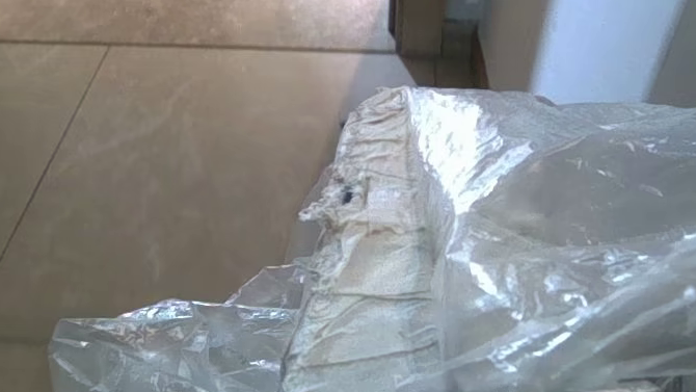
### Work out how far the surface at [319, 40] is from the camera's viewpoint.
Roughly 127.5cm.

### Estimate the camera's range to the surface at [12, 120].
Roughly 113.5cm.

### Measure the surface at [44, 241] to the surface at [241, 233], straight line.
Roughly 28.0cm.

